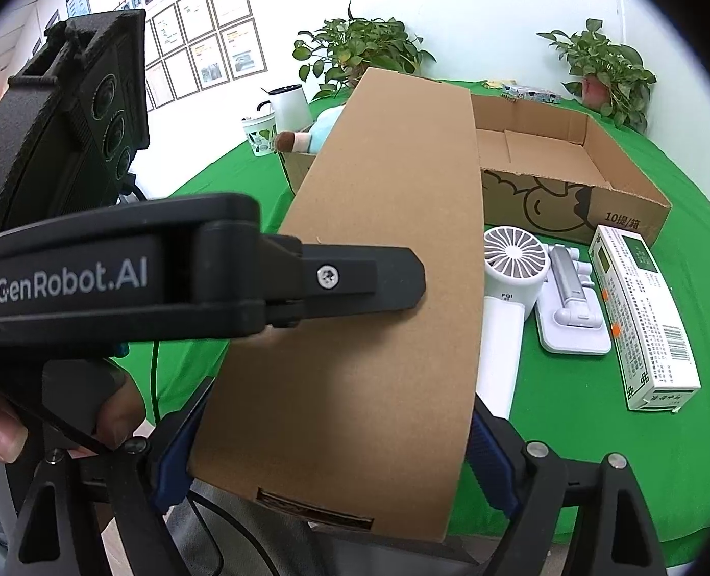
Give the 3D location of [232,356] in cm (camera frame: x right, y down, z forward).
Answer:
(-3.6, 2.0, 8.7)

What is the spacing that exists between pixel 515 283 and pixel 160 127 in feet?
7.760

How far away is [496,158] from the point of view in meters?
0.415

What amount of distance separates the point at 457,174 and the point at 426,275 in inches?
2.20

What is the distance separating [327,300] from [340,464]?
0.043 metres

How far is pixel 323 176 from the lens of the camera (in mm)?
122

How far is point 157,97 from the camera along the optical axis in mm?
1483

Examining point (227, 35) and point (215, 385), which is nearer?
point (215, 385)

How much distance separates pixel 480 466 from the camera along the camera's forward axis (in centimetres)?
7.7

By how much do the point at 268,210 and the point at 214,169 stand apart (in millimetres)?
283

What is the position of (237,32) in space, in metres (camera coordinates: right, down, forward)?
(-0.561, -1.291, 1.098)

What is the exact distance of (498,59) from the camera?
904 millimetres

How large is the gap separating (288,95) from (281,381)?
2.193 feet

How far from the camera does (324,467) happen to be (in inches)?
2.84

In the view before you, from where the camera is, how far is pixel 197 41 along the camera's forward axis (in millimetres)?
1156

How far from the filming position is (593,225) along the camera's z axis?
24.9cm

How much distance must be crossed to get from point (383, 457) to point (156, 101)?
7.691 feet

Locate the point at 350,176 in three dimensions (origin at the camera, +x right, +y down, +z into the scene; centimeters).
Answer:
(-0.2, -4.6, 12.2)

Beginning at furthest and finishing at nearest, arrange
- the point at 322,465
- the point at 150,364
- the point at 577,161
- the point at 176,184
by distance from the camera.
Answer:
the point at 176,184 → the point at 577,161 → the point at 150,364 → the point at 322,465

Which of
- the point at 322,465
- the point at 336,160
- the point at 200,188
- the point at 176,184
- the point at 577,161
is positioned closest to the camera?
the point at 322,465

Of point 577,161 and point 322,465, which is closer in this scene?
point 322,465

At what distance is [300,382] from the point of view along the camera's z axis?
3.26 inches
